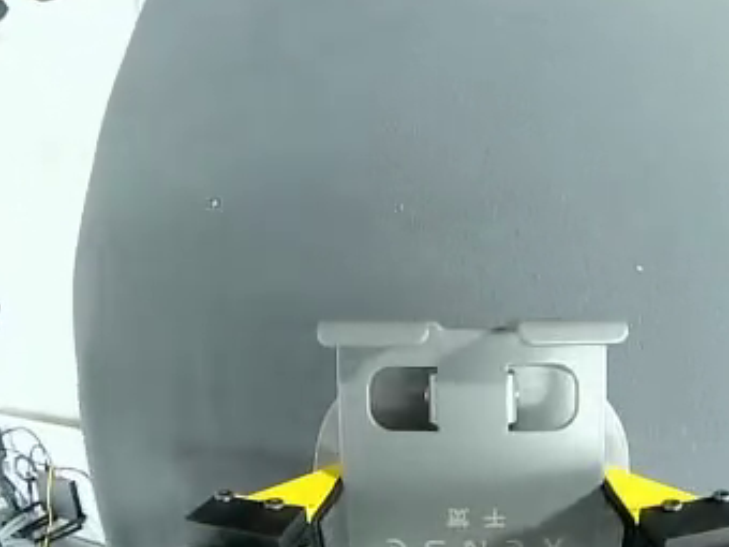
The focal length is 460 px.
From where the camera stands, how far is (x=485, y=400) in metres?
0.091

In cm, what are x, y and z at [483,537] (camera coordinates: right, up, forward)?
(2.4, -6.0, 8.8)

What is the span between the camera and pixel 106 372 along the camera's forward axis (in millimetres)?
230

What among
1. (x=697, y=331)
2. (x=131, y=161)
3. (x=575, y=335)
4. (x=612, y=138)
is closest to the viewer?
(x=575, y=335)

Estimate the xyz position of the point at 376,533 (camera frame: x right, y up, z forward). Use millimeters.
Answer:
(0, -60, 94)

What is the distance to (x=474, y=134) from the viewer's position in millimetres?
204

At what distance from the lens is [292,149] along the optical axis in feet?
0.726

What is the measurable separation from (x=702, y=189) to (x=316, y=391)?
21.5 centimetres

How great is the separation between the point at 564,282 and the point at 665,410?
0.081 m

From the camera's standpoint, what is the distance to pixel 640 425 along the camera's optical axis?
17.2 centimetres

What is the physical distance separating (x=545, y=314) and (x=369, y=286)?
8.0cm

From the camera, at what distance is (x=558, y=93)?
19.9 centimetres

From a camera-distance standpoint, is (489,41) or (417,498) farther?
(489,41)

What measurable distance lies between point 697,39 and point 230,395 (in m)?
0.326

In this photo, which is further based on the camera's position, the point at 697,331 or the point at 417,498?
the point at 697,331

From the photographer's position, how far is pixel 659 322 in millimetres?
176

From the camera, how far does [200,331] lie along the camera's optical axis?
219mm
